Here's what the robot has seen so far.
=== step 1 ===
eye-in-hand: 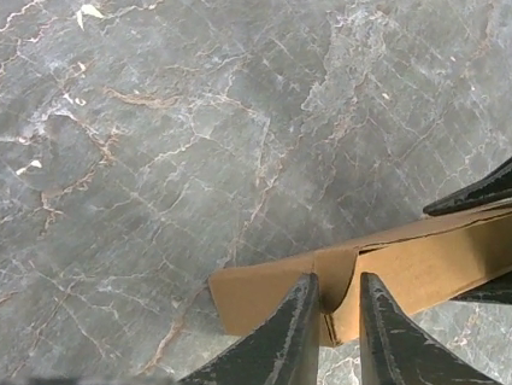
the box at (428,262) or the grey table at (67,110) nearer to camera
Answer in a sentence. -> In this photo, of the box at (428,262) and the grey table at (67,110), the one closer to the camera is the box.
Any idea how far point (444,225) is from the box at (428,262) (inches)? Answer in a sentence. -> The 3D distance between point (444,225) and the box at (428,262) comes to 0.8 in.
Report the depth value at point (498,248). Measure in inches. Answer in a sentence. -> Point (498,248) is at a depth of 7.7 in.
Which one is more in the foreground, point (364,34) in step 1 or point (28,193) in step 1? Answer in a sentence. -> Between point (364,34) in step 1 and point (28,193) in step 1, the one more in the foreground is point (28,193) in step 1.
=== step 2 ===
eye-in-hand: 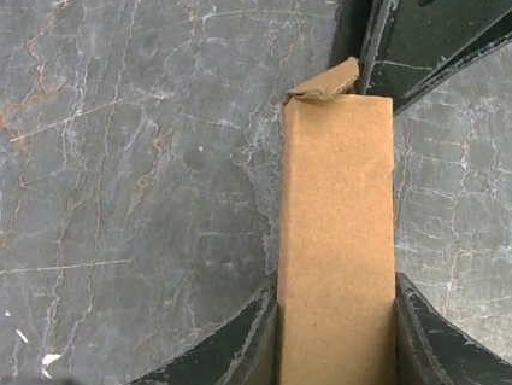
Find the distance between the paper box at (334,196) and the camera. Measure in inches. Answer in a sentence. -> The paper box at (334,196) is at a depth of 4.9 in.
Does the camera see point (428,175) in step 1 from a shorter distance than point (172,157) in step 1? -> nope
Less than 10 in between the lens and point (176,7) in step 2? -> nope
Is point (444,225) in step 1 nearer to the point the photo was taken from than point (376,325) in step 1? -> nope
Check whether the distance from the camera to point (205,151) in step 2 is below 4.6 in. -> nope
